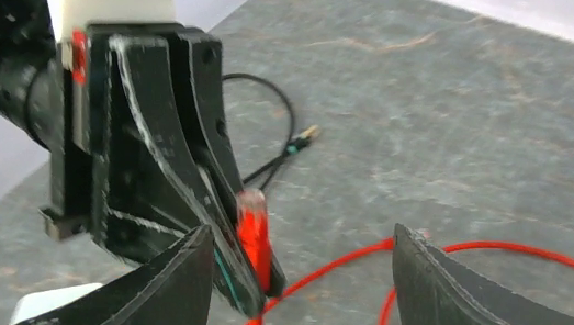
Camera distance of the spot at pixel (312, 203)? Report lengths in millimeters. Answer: 504 millimeters.
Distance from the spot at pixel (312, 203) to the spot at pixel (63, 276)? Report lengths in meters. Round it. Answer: 0.31 meters.
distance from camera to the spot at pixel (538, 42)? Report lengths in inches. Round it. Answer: 21 inches.
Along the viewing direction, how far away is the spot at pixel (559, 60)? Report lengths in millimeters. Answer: 509 millimeters.
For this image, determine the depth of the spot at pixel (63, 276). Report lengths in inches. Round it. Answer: 22 inches.
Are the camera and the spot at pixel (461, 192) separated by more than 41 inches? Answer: No.
